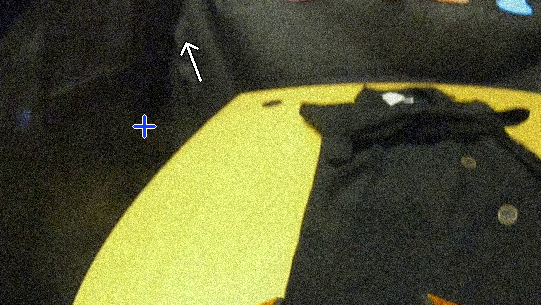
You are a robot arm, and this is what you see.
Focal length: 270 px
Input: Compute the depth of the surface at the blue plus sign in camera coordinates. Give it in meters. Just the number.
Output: 0.766
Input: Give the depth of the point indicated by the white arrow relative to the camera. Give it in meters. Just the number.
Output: 0.935
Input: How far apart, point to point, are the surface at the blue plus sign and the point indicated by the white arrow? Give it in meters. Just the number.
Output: 0.419
